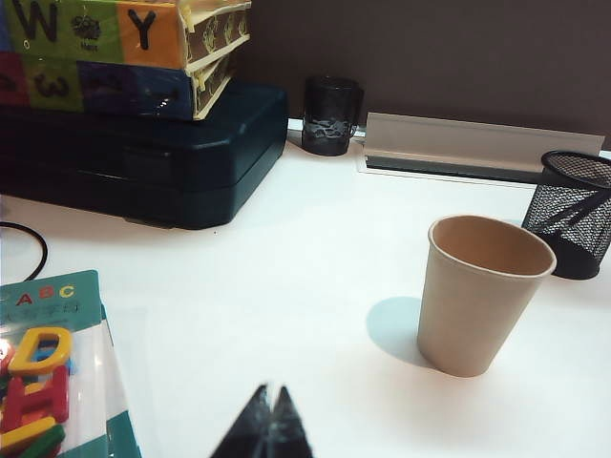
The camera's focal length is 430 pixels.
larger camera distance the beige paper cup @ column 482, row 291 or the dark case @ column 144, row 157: dark case
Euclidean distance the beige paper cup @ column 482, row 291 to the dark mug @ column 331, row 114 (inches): 17
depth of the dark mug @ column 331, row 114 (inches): 24
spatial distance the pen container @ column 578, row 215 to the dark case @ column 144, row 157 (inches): 15
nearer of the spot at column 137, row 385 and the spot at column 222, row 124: spot at column 137, row 385
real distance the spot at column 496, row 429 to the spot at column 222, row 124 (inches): 14
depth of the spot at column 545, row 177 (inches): 16
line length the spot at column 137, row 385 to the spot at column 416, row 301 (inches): 9
